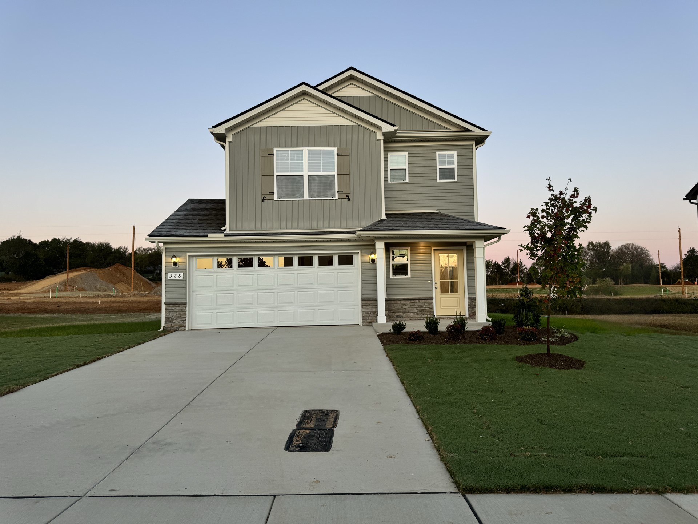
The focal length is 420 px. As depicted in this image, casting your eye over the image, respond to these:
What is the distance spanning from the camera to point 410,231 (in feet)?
39.5

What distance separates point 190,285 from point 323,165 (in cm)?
551

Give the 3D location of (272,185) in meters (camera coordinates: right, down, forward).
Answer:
(-2.40, -2.40, 13.05)

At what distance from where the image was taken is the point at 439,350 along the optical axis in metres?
8.48

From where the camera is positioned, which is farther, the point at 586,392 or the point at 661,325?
the point at 661,325

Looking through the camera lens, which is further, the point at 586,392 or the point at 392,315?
the point at 392,315

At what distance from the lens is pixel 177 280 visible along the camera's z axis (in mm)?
12695

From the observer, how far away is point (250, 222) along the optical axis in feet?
42.7

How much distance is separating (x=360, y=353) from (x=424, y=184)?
25.2ft

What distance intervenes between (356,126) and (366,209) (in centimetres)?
264

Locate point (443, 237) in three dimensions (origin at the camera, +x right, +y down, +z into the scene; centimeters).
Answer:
(285, -73, 1256)

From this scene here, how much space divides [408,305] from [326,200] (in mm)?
4221

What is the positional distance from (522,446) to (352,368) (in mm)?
3851

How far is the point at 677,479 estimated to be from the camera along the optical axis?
305 centimetres

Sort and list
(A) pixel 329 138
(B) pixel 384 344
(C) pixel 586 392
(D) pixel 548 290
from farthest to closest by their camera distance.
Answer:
(A) pixel 329 138 → (B) pixel 384 344 → (D) pixel 548 290 → (C) pixel 586 392

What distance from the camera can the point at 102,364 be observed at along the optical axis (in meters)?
7.86

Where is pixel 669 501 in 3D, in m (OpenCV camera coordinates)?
(2.15, 1.61, 2.81)

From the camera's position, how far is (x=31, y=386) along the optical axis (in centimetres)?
624

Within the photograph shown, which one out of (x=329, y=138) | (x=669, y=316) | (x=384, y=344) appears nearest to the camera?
(x=384, y=344)

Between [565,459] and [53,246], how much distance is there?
71.4 meters

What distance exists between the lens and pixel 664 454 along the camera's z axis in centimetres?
349

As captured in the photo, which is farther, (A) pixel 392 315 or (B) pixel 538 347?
(A) pixel 392 315

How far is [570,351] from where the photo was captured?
8.23 meters
